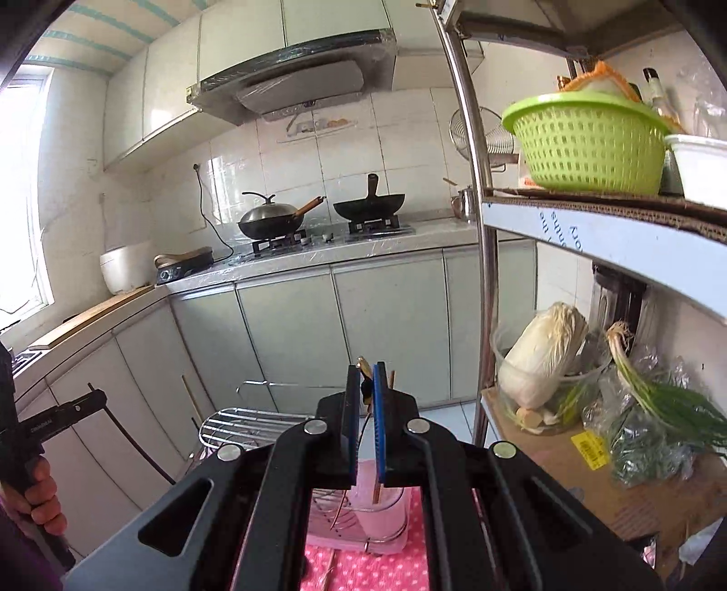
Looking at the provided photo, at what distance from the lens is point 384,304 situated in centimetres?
100.5

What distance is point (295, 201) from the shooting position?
143.2 cm

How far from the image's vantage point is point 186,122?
96.5cm

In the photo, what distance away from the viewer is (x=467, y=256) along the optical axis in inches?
36.69

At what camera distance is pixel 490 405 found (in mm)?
494

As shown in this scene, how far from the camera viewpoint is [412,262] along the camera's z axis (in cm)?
95.0

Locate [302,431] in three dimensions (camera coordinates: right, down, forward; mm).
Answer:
(-19, 39, 76)

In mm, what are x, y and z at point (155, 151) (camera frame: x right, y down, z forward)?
(-1227, -870, 1124)

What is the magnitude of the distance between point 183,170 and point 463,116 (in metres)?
1.719

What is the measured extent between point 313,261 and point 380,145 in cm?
81.4

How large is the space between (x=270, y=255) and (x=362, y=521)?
977 millimetres

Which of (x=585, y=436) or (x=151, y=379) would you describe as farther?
(x=151, y=379)

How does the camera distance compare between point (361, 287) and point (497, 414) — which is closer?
point (497, 414)

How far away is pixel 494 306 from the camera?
49.4 cm

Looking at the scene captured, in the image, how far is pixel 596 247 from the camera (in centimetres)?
17.5

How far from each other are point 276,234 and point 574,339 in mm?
1166

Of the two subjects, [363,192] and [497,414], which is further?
[363,192]
